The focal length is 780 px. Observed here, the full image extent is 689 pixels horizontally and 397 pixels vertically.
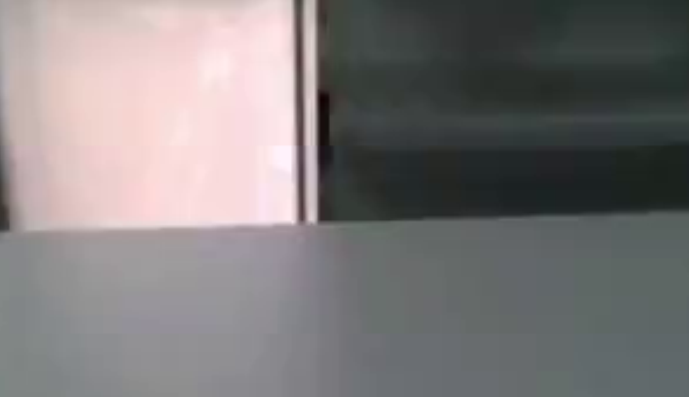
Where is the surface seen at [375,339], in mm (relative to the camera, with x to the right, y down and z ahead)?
(16, 76, 415)

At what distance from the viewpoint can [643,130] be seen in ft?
3.68

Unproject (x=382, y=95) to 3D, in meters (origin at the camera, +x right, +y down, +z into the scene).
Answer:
(0.057, -0.161, 1.240)

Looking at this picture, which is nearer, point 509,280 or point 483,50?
point 509,280

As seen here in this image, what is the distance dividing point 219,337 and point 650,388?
0.22 meters

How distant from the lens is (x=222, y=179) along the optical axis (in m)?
1.70

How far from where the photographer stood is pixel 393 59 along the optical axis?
1.44m

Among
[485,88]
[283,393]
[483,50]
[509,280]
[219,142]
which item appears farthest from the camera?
[219,142]

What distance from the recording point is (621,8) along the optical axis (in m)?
1.45

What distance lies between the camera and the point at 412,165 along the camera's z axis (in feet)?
4.83

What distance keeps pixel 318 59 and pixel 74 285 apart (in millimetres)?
563

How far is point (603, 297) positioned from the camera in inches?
18.33

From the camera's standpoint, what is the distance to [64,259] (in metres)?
0.51

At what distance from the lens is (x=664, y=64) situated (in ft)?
4.81

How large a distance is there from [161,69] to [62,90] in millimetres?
217

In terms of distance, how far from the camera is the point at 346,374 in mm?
382

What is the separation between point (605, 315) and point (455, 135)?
0.67 meters

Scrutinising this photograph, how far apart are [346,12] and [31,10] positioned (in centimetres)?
66.2

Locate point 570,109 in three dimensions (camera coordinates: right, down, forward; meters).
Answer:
(0.330, -0.130, 1.167)

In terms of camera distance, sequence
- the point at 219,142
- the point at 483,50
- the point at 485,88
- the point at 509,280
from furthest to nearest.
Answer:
the point at 219,142, the point at 483,50, the point at 485,88, the point at 509,280

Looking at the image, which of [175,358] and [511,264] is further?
[511,264]

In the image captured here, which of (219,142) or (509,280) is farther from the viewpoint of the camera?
(219,142)

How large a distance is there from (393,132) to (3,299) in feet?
2.31
